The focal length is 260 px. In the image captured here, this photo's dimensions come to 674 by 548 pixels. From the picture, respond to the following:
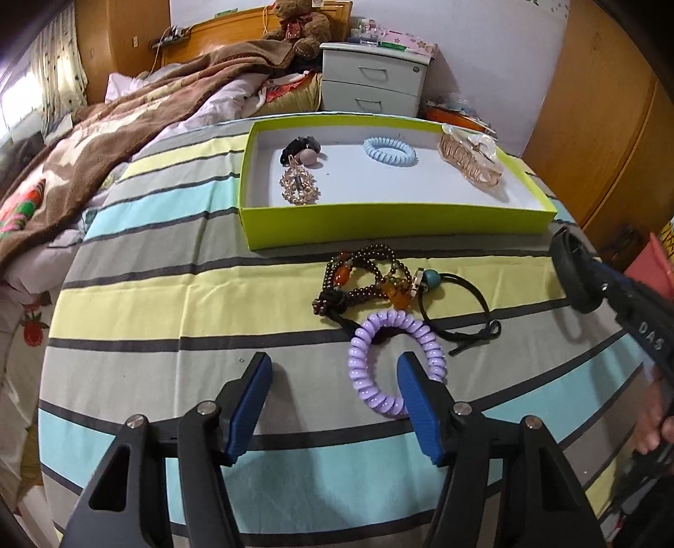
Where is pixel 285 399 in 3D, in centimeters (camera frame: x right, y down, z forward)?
(-2.3, 5.2, 11.5)

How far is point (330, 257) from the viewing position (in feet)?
0.531

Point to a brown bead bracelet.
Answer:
(362, 278)

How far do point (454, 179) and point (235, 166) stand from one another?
0.218 meters

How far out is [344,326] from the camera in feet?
0.436

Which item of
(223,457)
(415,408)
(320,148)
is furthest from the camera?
(320,148)

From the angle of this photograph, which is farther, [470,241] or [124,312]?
[470,241]

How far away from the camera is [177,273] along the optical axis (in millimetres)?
148

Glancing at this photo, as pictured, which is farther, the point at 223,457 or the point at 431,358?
the point at 431,358

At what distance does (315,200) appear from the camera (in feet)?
0.617

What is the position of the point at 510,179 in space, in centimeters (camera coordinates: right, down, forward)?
(20.5, -12.8, 22.8)

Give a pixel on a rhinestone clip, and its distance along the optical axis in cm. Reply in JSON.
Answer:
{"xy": [299, 186], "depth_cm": 19.0}

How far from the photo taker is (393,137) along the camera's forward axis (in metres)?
0.250

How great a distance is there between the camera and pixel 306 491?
9.1 centimetres

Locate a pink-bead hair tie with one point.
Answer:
[306,152]

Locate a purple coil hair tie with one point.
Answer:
(394, 358)

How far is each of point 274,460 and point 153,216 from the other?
8.17 inches

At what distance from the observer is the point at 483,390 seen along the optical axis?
4.73 inches

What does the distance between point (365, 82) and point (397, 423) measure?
1.052 meters

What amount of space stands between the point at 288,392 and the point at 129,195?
25.7cm

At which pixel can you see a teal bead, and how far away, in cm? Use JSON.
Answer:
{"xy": [431, 279], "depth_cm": 14.4}

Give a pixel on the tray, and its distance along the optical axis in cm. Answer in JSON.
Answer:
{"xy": [396, 224], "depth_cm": 16.1}

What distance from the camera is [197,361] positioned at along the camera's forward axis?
120mm
